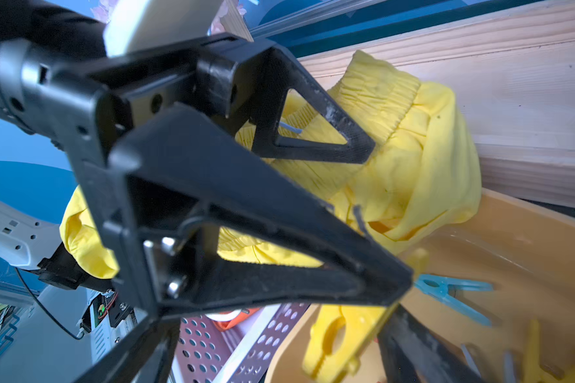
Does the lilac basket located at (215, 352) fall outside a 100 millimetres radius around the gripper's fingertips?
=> Yes
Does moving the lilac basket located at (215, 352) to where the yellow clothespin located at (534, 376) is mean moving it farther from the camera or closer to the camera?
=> closer
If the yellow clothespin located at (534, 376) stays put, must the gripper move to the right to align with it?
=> Yes
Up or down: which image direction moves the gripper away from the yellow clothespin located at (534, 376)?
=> up
